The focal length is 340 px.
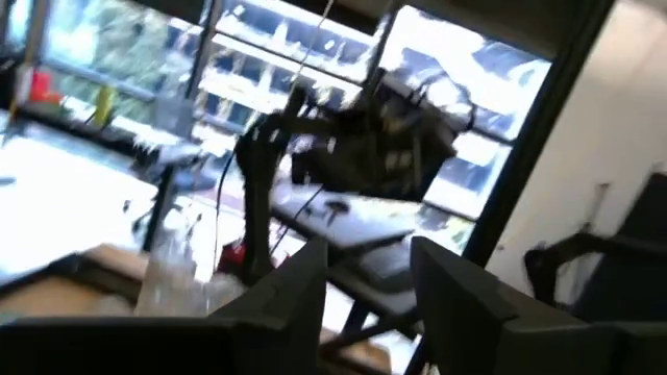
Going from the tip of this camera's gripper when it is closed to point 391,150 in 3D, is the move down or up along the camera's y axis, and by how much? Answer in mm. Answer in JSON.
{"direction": "up", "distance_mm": 68}

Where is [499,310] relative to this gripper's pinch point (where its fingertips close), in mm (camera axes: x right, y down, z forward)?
(19, 3, -49)

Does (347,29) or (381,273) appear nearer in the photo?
(381,273)

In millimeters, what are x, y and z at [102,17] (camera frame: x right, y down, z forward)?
(-2074, -1543, 2957)

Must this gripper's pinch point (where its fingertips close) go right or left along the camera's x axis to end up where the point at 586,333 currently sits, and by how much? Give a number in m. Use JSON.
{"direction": "right", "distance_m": 0.020}

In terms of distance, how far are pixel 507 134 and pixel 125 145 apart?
3.06 m

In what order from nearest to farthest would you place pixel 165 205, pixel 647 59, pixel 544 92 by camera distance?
pixel 544 92
pixel 165 205
pixel 647 59

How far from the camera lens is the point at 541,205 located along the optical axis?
9.640 ft

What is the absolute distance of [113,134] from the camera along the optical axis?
187.0 cm

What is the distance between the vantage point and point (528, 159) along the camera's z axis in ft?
1.74

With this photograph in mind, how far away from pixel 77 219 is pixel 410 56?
2963mm

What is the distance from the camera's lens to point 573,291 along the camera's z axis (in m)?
3.00

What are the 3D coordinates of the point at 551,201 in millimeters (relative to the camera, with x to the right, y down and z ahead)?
(1885, 93, 2928)

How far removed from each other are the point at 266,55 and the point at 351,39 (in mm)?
785

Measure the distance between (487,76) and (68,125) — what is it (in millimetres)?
3136

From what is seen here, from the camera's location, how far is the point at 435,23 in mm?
2921

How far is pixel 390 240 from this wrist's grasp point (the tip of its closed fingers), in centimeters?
118.4

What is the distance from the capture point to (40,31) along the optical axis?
299.2 centimetres

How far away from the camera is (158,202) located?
219.0 centimetres

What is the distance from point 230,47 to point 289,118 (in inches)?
111.86

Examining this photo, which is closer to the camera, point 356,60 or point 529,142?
point 529,142

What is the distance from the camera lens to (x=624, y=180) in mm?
2812

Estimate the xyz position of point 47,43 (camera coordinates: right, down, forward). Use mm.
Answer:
(-2608, -1334, 3012)

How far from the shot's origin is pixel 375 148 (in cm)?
41.1

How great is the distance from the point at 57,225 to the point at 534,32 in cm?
382.6

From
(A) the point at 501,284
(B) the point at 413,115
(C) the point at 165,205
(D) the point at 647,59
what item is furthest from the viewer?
(D) the point at 647,59
